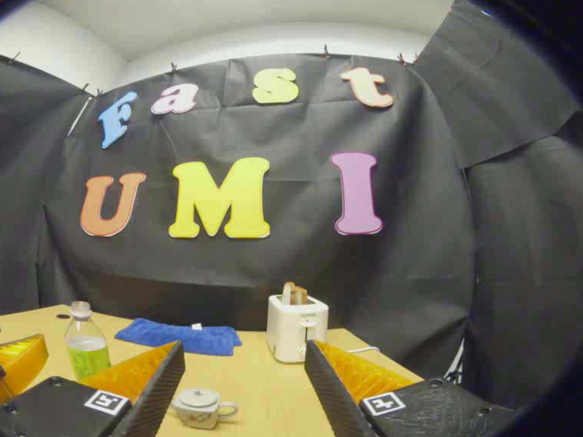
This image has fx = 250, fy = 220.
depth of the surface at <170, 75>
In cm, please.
113.8 cm.

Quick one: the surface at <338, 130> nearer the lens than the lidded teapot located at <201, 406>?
No.

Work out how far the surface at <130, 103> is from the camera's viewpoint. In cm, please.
109.3 cm.

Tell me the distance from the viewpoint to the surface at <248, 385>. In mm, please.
393 mm.

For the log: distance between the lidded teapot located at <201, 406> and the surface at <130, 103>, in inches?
62.4 in.

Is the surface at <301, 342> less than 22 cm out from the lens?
No.

